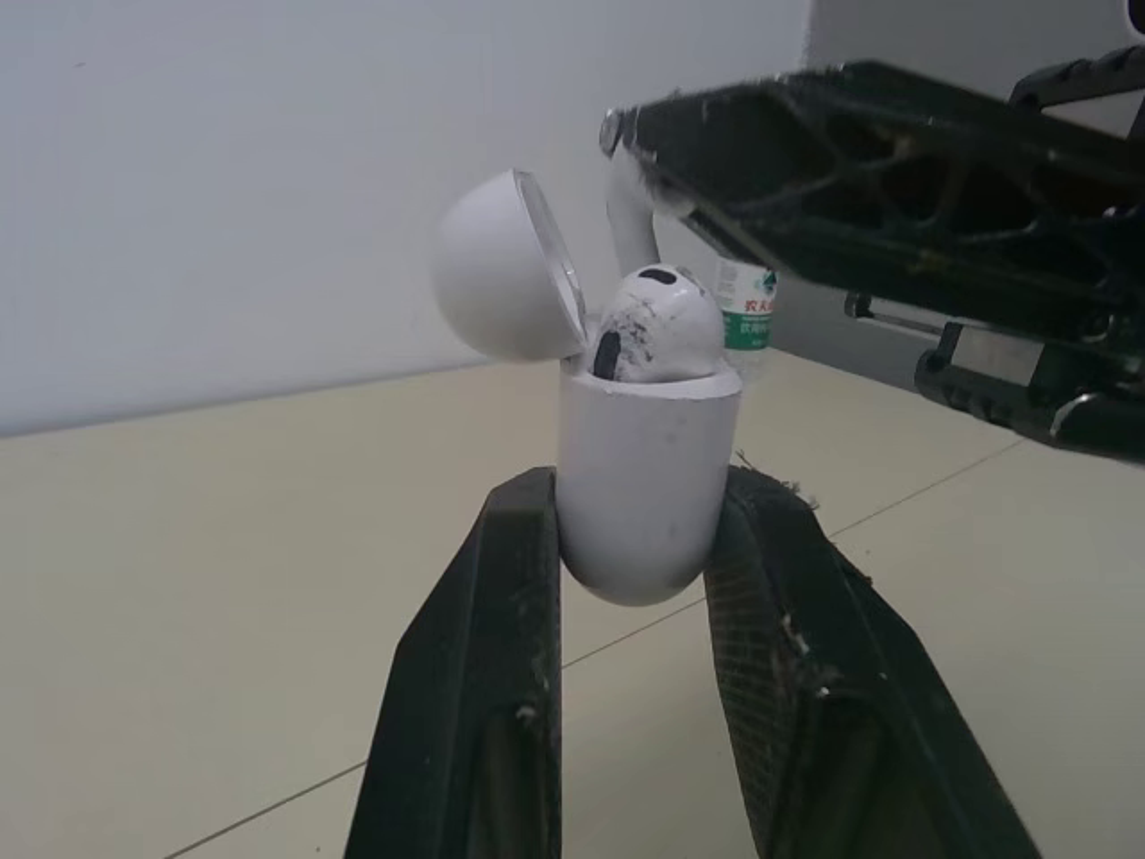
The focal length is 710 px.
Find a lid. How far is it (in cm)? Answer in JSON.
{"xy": [507, 287], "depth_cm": 6.7}
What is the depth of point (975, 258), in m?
0.08
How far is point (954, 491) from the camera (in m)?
0.51
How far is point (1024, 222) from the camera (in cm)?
7.5
